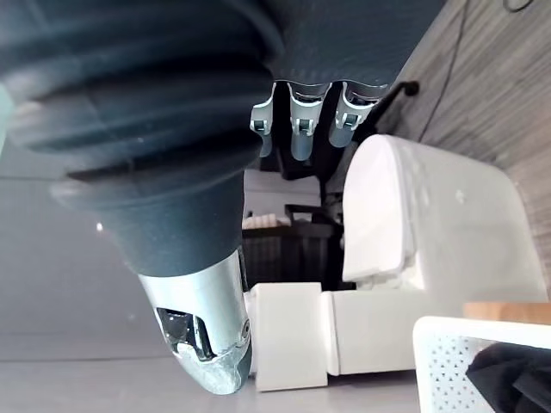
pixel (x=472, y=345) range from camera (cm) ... 27.5
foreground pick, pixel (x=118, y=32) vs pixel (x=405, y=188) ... pixel (x=118, y=32)
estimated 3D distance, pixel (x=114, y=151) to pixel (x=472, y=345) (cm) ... 36.6
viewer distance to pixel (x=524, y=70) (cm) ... 70.9
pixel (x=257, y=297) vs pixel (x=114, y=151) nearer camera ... pixel (x=114, y=151)
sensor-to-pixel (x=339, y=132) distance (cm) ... 16.6
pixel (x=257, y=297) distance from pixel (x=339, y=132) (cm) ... 43.0
